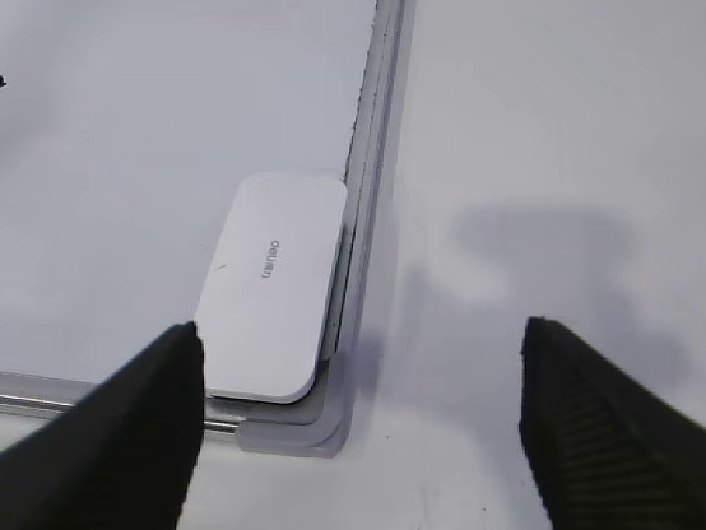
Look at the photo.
how much left or right till im lined up with the eraser at column 275, row 283 3.8 centimeters left.
Where's the blackboard at column 148, row 100 relative to the claw, left or right? Left.
